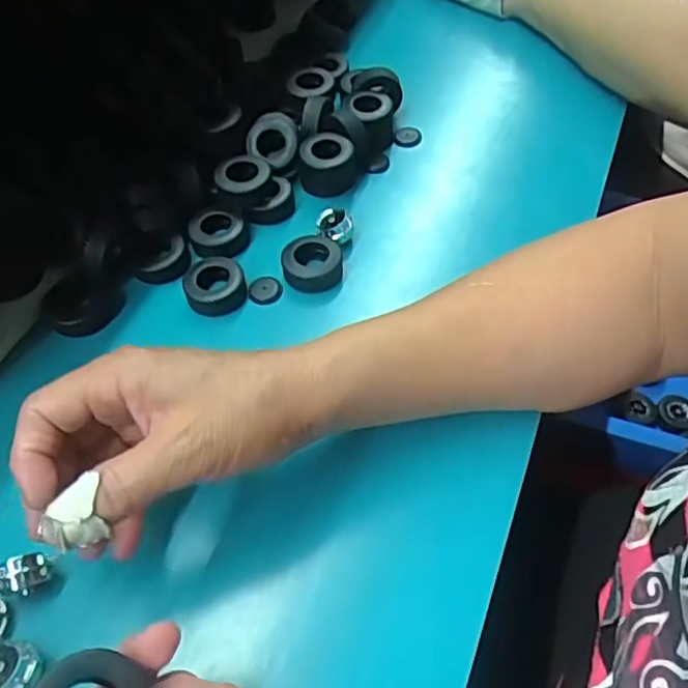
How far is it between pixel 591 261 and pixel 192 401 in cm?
19.9

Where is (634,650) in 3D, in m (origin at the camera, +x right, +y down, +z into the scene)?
(0.113, 0.119, 0.247)

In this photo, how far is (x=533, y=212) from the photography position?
0.460m

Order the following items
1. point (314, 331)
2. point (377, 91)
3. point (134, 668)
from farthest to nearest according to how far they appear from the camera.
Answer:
1. point (377, 91)
2. point (314, 331)
3. point (134, 668)

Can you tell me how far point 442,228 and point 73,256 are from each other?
0.251 meters

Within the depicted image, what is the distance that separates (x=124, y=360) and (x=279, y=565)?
0.127 m

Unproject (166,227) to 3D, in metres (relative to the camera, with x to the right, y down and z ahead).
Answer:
(-0.120, -0.079, 0.429)

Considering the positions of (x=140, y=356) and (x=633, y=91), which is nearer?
(x=140, y=356)

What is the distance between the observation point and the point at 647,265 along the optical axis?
298mm

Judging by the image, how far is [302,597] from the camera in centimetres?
30.5

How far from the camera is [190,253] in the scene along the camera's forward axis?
16.93 inches

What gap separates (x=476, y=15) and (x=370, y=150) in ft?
0.877

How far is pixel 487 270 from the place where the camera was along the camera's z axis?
31.7cm

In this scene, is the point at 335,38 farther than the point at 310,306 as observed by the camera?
Yes

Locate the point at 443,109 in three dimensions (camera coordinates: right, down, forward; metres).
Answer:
(0.082, -0.192, 0.519)

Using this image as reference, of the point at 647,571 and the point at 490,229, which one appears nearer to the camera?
the point at 647,571

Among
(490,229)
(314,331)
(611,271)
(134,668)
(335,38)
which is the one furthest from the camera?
(335,38)

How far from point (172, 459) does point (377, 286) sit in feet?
0.665

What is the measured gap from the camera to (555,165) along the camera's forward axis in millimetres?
488

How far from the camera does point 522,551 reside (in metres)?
0.488

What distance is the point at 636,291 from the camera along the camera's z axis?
0.296 metres

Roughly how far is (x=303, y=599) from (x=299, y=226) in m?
0.256

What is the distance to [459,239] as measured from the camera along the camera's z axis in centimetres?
44.0
